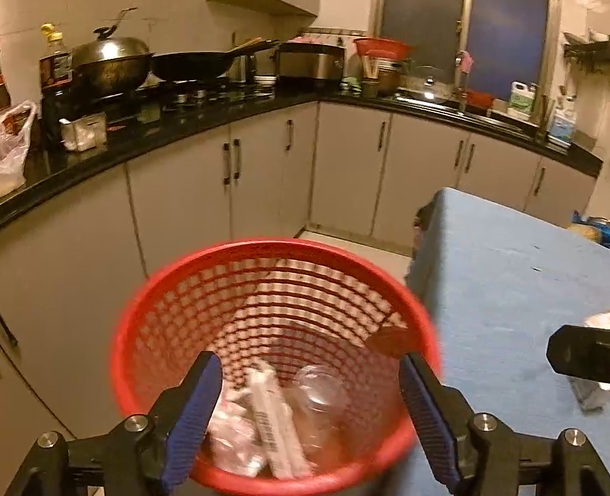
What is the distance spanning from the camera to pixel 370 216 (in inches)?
66.48

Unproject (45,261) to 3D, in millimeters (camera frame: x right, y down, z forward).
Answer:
(-447, 14, 437)

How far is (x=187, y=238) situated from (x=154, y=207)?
0.175 metres

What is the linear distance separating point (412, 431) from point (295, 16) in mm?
2280

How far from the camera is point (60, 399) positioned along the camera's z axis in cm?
48.6

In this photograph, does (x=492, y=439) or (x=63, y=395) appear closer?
(x=492, y=439)

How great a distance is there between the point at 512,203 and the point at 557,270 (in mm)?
1153

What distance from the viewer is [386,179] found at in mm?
1559

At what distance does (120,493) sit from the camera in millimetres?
45

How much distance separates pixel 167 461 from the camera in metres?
0.061

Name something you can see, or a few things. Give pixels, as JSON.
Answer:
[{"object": "red mesh wastebasket", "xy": [271, 374]}]

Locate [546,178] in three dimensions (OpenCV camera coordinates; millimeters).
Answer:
(1124, -346, 1216)

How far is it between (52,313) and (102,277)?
0.463ft

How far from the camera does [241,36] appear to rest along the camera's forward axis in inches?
61.07

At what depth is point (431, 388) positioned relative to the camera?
8.7cm

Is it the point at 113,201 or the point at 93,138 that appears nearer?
the point at 93,138

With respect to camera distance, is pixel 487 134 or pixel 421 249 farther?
pixel 487 134

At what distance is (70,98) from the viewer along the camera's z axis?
0.515 m
